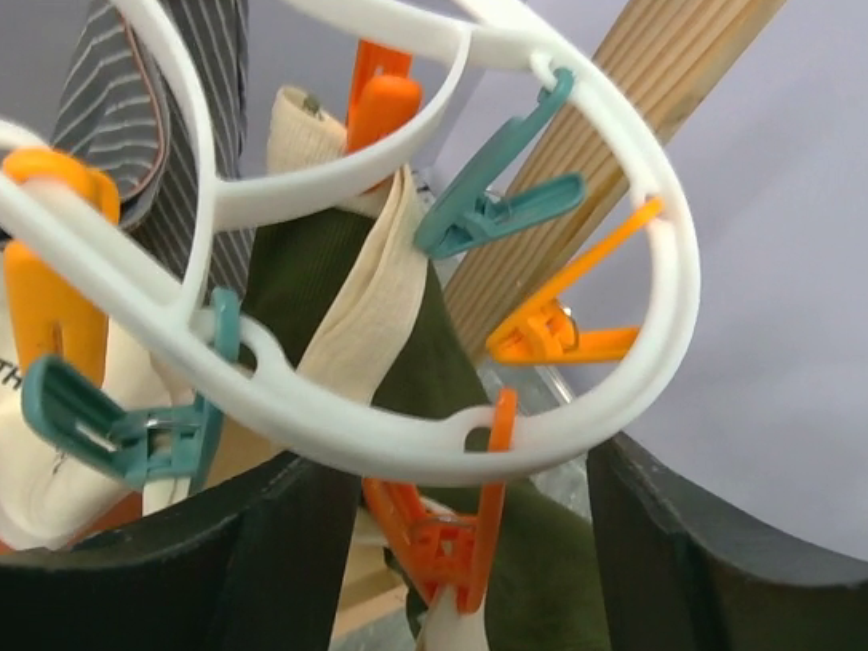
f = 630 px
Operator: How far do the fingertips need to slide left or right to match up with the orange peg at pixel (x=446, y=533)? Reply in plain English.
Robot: My estimate is 0.6 centimeters left.
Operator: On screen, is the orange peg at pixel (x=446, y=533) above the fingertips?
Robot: No.
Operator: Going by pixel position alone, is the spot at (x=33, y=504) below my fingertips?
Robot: Yes.
